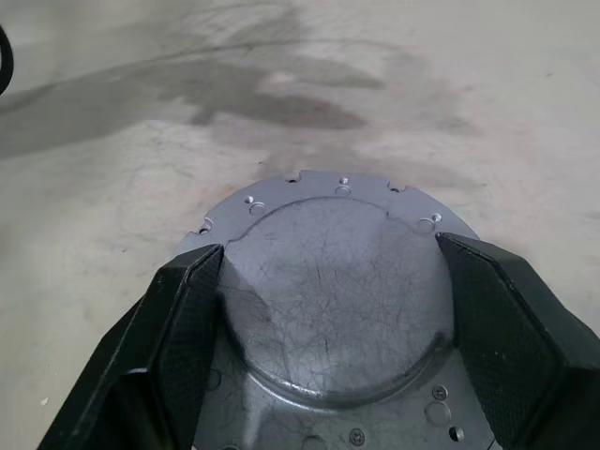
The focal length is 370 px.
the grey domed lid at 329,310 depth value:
9.2 cm
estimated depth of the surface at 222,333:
9.3 cm
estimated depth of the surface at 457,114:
19.1 cm
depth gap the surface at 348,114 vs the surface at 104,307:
6.4 cm
